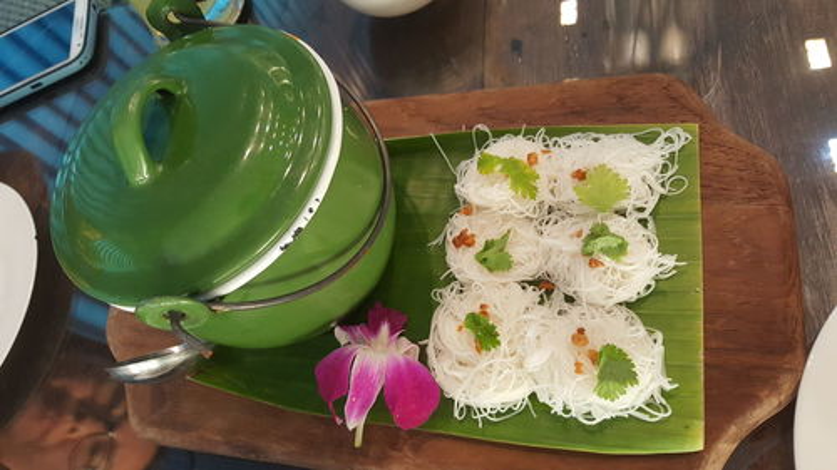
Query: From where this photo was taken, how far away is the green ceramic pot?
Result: About 0.354 meters.
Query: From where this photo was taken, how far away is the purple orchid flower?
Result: About 0.432 meters.
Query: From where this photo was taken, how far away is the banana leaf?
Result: About 0.469 meters.
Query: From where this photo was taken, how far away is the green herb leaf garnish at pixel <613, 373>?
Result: About 0.401 meters.
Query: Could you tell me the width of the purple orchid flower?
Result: About 0.064 meters.
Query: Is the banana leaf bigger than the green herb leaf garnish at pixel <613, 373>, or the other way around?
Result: The banana leaf.
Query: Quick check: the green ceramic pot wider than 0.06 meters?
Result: Yes.
